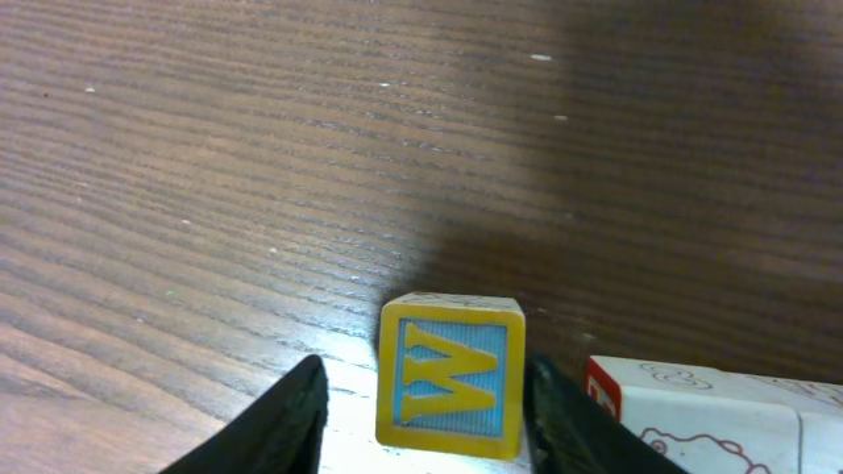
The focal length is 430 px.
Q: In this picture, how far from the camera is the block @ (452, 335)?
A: 87 millimeters
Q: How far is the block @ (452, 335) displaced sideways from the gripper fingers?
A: 7 millimeters to the right
